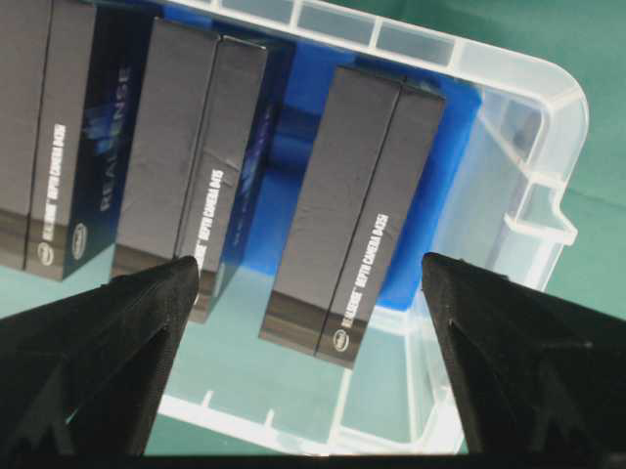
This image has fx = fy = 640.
more distant of point 477,276 / point 77,268 = point 77,268
estimated depth of point 478,219 (inches) = 12.0
further back: point 332,433 or point 449,197 = point 449,197
estimated 3D distance, point 77,268 to point 477,276 (inches) = 11.2
depth reading for point 26,430 (inches) = 3.2
point 234,175 observed depth (inches) = 12.0
direct distance point 478,219–point 234,175 (inches) = 4.7
direct distance point 449,197–point 26,430 (inches) = 12.6
